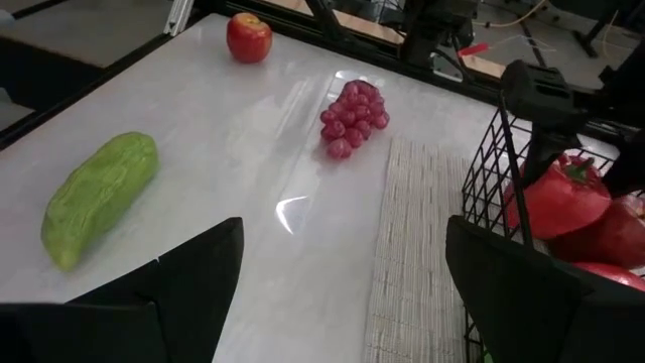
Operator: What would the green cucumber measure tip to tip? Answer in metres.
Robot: 0.118 m
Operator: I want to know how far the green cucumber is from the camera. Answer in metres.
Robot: 0.242 m
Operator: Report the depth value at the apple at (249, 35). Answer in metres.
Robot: 0.439 m
